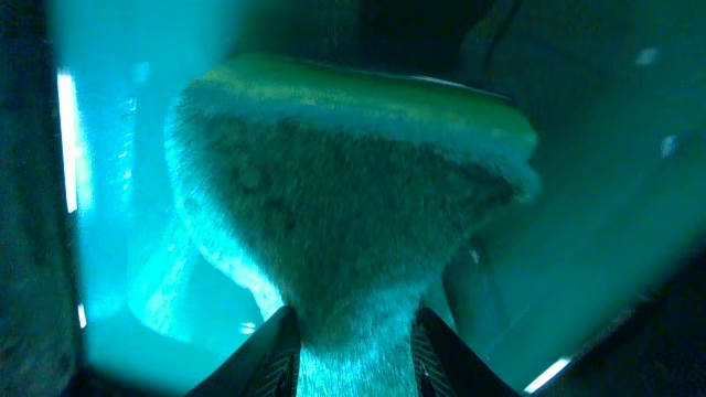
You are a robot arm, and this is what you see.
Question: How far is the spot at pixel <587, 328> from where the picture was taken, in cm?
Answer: About 11.5 cm.

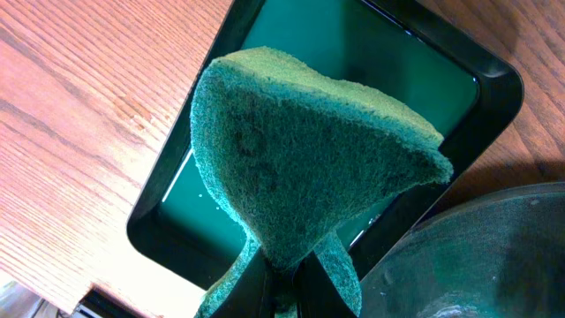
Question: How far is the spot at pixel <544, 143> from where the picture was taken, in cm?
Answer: About 22.2 cm.

